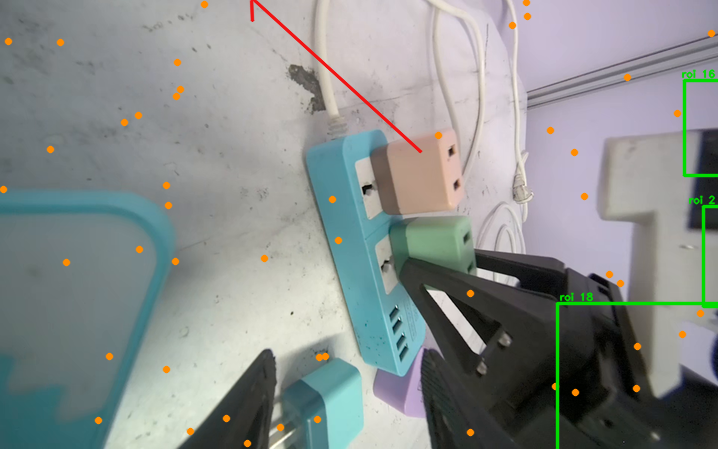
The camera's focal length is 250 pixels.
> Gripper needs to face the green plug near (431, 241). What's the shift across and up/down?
4.9cm to the right and 1.1cm up
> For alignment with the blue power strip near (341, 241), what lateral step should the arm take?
0.5cm to the left
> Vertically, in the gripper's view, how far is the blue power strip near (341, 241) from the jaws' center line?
0.5cm up
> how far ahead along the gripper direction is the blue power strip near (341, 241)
7.7cm
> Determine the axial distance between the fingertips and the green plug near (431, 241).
6.6cm
